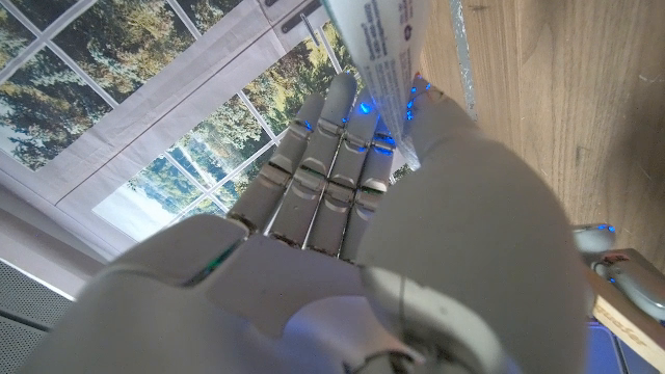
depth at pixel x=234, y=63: 449 mm
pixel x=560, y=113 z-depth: 219 mm
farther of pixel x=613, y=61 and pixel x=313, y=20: Pixel x=313, y=20
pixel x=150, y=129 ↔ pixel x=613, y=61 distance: 638 mm
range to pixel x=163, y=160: 489 mm
